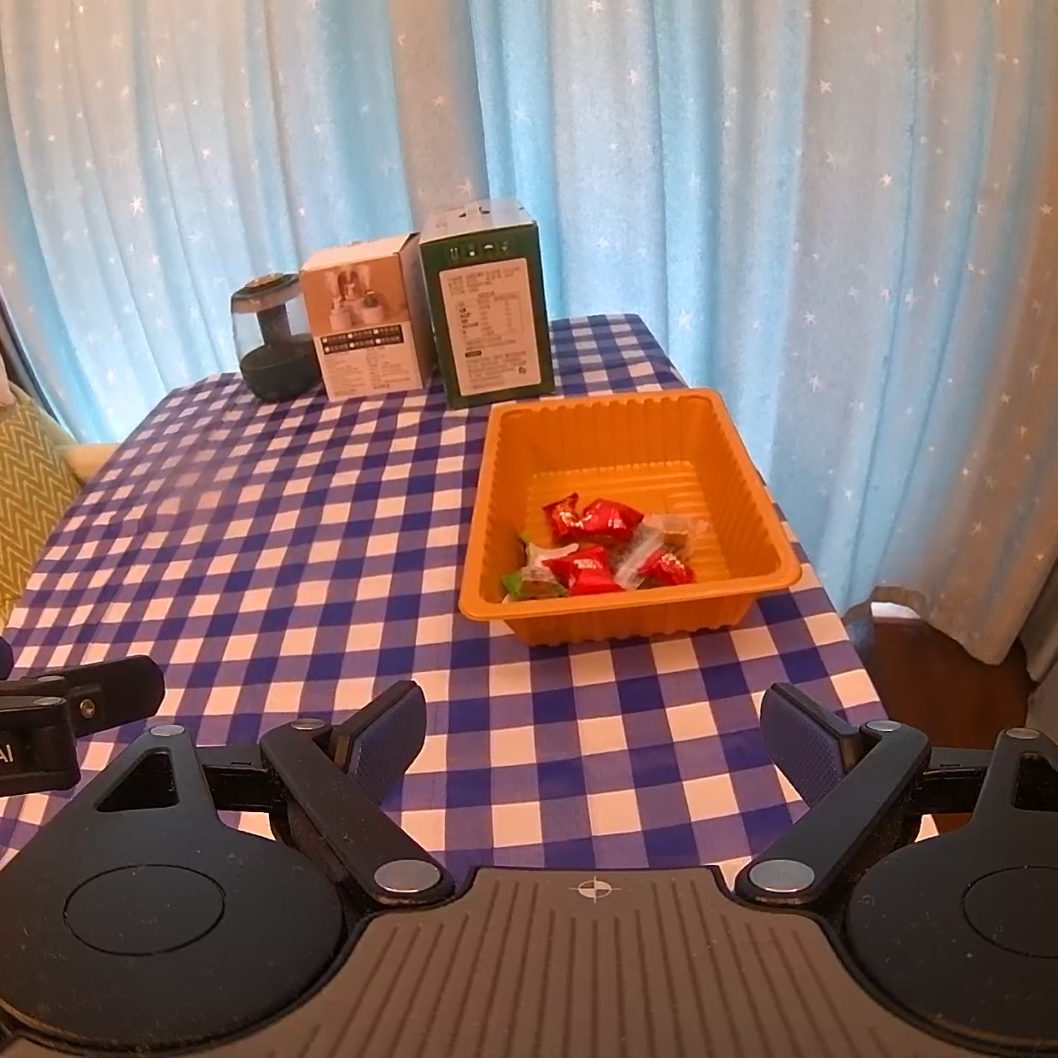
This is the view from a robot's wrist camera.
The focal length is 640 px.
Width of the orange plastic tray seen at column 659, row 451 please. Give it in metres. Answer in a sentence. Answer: That'd be about 0.216 m.
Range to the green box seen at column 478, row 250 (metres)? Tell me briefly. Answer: Roughly 0.615 m.
